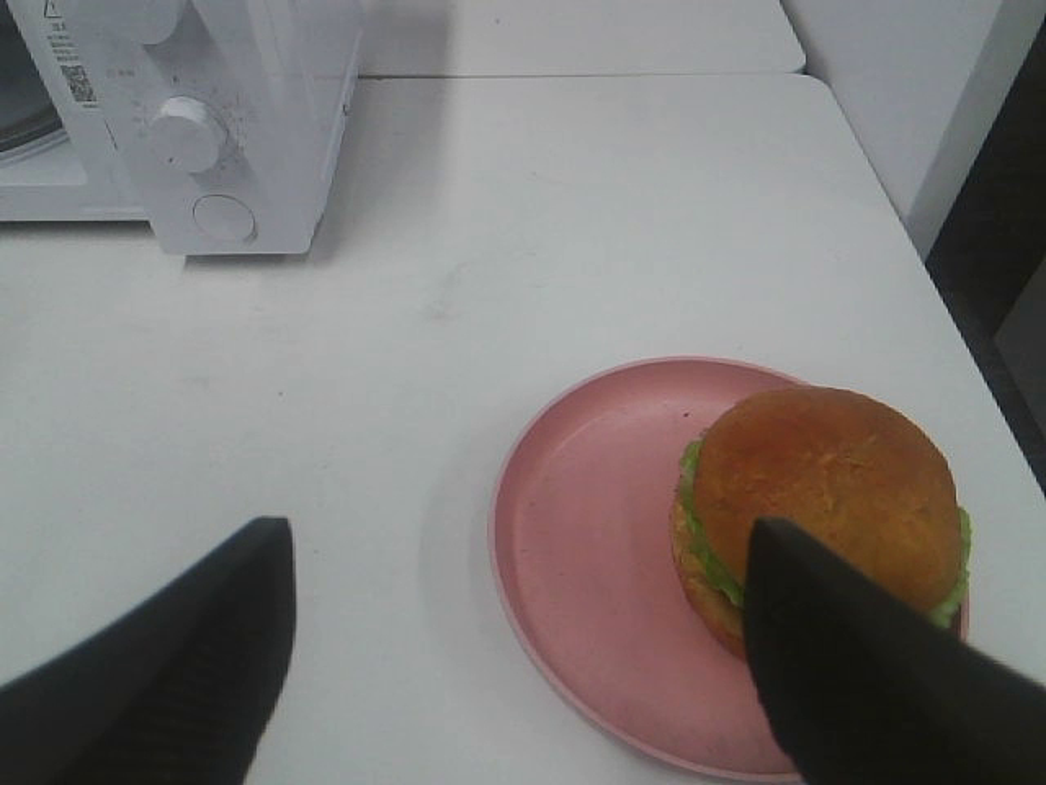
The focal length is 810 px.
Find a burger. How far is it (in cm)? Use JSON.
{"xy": [818, 509], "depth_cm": 29.4}
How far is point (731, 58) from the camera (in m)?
0.720
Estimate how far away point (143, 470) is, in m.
0.430
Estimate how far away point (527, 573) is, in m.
0.378
